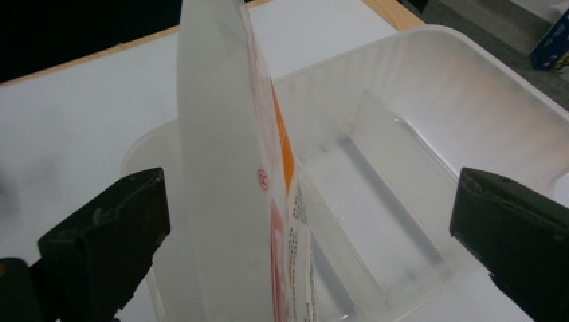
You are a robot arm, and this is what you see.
How far away does point (x=110, y=73) sit from the point where this was shot (mm)?
313
Tell me if point (x=381, y=16) is nearer to the camera than 170 mm.
No.
I'm trying to figure out if point (x=358, y=14) or point (x=388, y=61) is closer to the camera. Which?
point (x=388, y=61)
